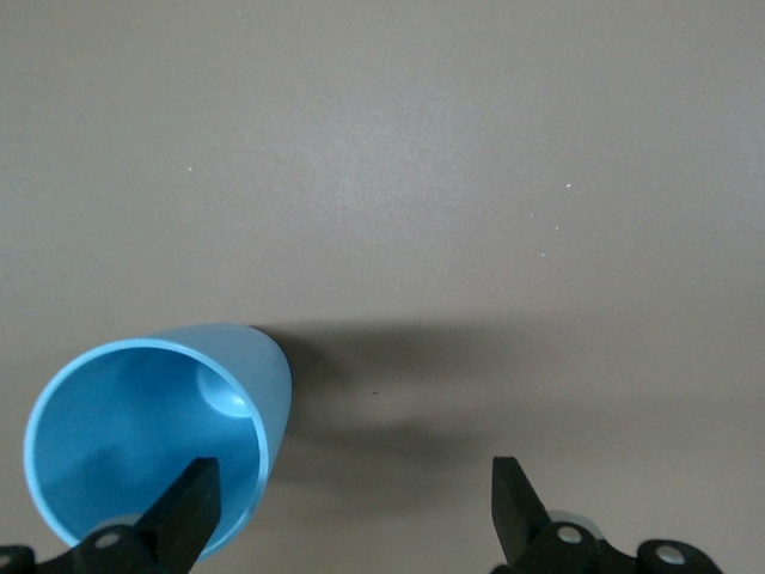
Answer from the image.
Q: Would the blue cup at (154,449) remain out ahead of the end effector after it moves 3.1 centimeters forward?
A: yes
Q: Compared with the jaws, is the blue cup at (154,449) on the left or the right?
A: left
